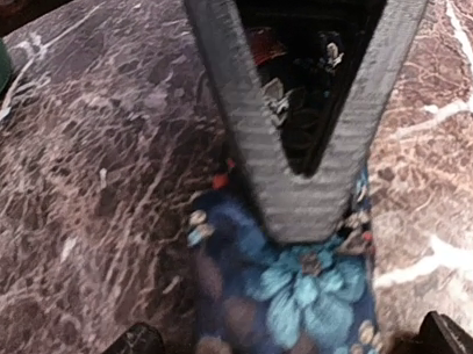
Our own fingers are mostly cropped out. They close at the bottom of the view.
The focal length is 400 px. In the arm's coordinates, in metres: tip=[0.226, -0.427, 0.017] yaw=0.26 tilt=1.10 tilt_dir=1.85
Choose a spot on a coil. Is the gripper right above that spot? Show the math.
Coil: pixel (287, 297)
Where the gripper would land: (292, 342)
Error right in the image ~ 0.001 m
Error up in the image ~ 0.004 m
Image right, in the arm's axes = (cos(yaw), sin(yaw)) = (cos(0.26), sin(0.26)) = (0.966, 0.257)
Image up, in the arm's axes = (-sin(yaw), cos(yaw)) = (-0.257, 0.966)
Move = error right * image right + error up * image up = 0.001 * (0.966, 0.257) + 0.004 * (-0.257, 0.966) = (0.000, 0.004) m
New position = tip + move = (0.226, -0.427) + (0.000, 0.004) = (0.226, -0.423) m
Length of the move = sqrt(0.000**2 + 0.004**2) = 0.004 m
Lined up (within 0.02 m)? 0.004 < 0.02, so yes
